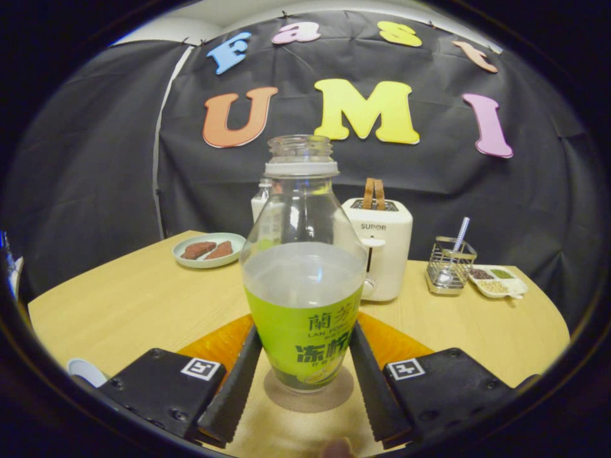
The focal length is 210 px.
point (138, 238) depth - 71.1 cm
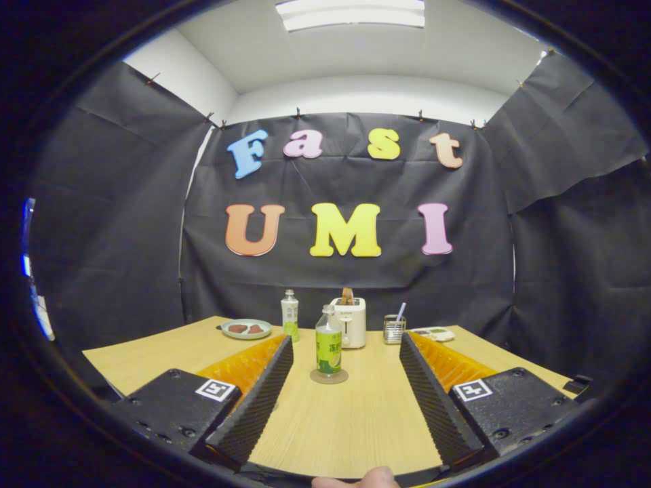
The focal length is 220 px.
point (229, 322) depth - 78.8 cm
